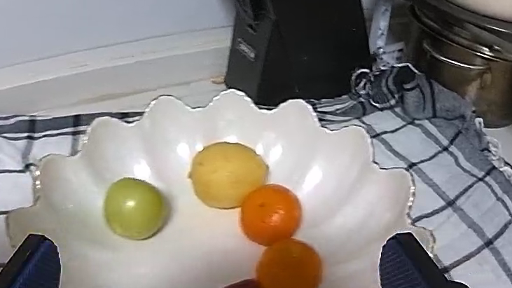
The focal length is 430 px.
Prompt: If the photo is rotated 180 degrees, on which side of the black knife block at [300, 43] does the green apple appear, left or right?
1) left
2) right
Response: 2

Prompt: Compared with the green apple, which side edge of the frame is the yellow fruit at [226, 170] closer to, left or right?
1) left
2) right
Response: 2

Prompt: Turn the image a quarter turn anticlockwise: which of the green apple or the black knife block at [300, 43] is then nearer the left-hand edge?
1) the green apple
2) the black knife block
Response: 2

